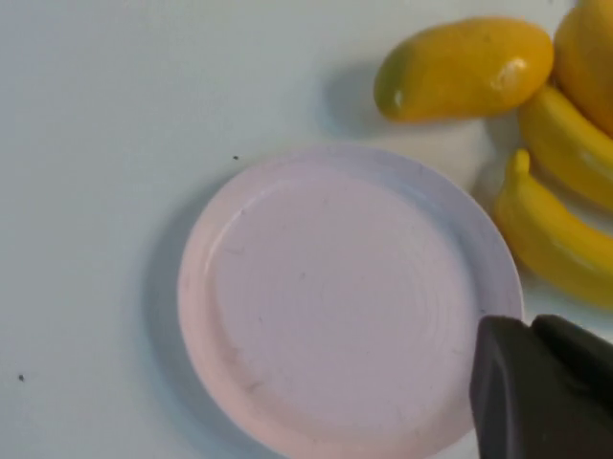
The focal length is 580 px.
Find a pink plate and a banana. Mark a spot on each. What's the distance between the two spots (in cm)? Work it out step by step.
Pink plate: pixel (345, 297), depth: about 32.2 cm
Banana: pixel (551, 240), depth: about 32.4 cm
Difference in the image plane: about 11.8 cm
Depth difference = 32.4 - 32.2 = 0.2 cm
Total distance = sqrt(difference in the image plane^2 + depth difference^2) = sqrt(11.8^2 + 0.2^2) = 11.8 cm
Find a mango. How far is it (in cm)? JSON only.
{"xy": [465, 67], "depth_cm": 34.1}
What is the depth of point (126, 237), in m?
0.327
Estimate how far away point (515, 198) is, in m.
0.337
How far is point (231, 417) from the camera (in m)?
0.278
